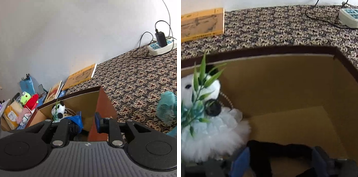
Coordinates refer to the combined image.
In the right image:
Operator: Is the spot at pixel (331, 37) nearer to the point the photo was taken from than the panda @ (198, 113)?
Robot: nope
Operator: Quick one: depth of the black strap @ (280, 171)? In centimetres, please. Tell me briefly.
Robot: 22.5 cm, roughly.
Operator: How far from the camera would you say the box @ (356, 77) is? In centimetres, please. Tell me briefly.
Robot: The box @ (356, 77) sits about 20.4 cm away.
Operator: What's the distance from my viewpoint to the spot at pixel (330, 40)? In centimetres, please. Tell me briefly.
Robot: It's about 45.3 cm away.
